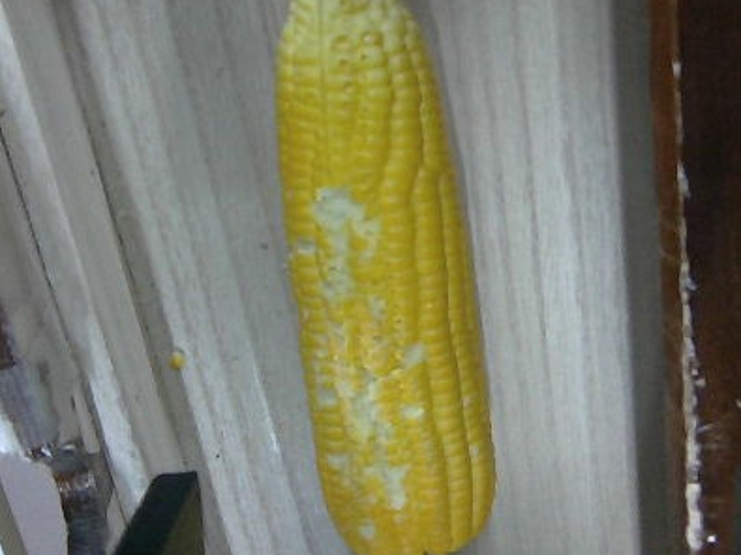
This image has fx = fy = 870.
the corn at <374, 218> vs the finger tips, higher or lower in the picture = higher
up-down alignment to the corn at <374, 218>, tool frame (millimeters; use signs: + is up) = 38
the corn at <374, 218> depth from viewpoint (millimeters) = 233
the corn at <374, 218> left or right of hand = left
